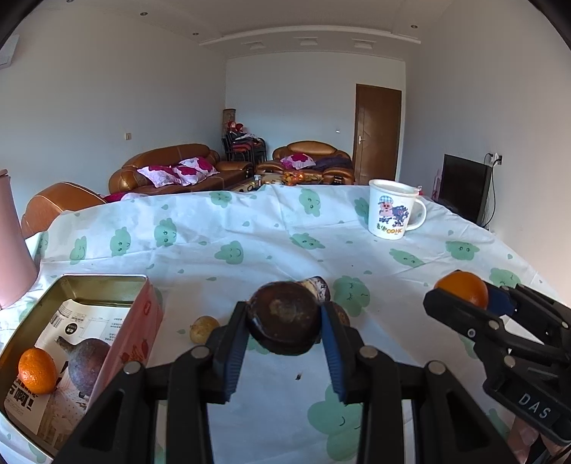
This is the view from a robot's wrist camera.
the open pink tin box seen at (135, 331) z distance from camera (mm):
150
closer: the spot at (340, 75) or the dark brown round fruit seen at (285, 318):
dark brown round fruit seen at (285, 318)
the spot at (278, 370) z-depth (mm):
165
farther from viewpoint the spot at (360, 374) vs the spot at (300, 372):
spot at (300, 372)
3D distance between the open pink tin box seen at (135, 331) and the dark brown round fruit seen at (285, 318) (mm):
139
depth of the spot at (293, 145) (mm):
3957
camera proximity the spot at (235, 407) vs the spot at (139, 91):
spot at (235, 407)
